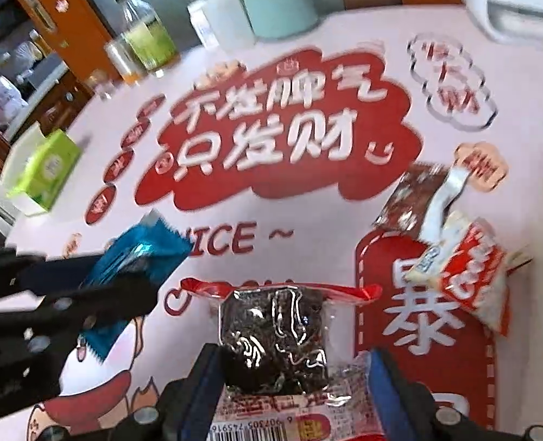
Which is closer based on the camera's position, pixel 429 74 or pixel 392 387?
pixel 392 387

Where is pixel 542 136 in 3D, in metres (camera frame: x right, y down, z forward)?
(0.261, -0.095, 0.238)

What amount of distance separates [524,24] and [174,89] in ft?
1.799

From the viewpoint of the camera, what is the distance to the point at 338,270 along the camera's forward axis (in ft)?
0.773

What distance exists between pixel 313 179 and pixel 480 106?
197 millimetres

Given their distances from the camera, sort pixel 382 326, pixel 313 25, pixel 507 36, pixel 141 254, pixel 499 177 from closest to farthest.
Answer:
pixel 141 254
pixel 382 326
pixel 499 177
pixel 507 36
pixel 313 25

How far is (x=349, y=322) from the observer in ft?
0.690

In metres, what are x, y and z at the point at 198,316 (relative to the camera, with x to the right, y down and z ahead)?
(-0.059, 0.075, 0.253)

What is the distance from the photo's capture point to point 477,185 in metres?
0.234

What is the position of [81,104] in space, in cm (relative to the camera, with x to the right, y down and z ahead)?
(-97.5, -62.4, 143.2)

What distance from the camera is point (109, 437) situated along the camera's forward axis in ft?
0.202

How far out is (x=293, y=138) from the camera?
13.18 inches

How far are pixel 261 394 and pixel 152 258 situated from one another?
0.073m

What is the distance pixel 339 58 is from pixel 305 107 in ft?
0.381

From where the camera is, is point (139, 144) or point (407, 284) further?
point (139, 144)

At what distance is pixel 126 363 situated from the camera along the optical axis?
251mm

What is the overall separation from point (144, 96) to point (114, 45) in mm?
143

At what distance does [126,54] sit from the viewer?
55.6cm

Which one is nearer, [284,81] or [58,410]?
[58,410]

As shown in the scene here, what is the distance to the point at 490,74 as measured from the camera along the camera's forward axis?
307 mm

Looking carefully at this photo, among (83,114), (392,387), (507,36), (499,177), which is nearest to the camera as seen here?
(392,387)

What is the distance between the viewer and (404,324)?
0.644 ft

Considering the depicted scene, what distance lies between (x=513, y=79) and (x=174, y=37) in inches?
23.60
